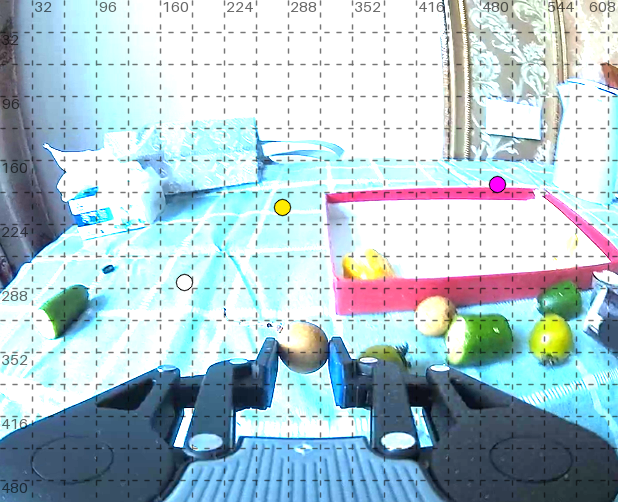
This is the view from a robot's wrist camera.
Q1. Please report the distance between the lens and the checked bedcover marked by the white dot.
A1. About 30.7 cm.

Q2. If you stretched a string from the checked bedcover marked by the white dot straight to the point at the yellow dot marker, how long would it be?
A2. About 19.7 cm.

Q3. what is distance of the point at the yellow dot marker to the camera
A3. About 45.9 cm.

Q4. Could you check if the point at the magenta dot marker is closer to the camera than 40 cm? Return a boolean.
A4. False

